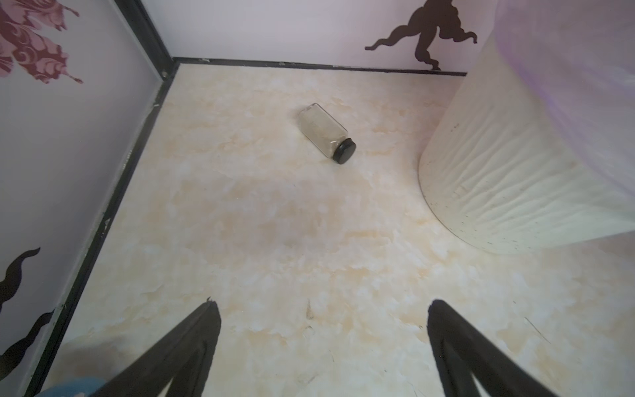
1. Which has more distance from the camera: the spot at column 401, row 96 or the spot at column 69, row 285?
The spot at column 401, row 96.
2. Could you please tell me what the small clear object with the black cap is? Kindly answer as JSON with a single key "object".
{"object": "small bottle or jar"}
3. Where along the depth axis is the jar at column 327, row 136, counting from the camera?
About 36.0 centimeters.
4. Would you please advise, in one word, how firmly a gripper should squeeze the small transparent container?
Gently
5. distance the spot at column 465, row 149 and the jar at column 327, row 136
About 19.1 centimeters.
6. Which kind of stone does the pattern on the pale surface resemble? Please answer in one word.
Marble
